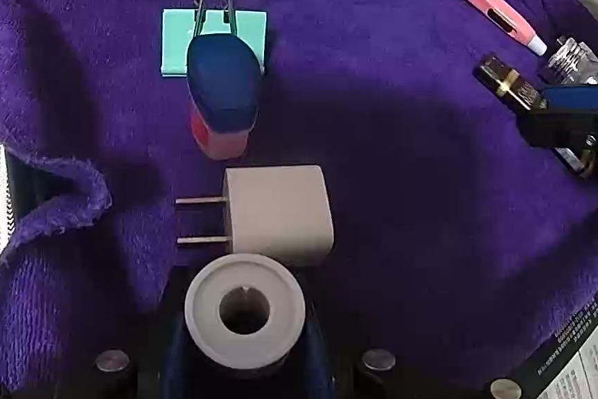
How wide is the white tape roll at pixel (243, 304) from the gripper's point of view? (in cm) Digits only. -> 2.9
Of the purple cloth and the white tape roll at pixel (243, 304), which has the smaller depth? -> white tape roll
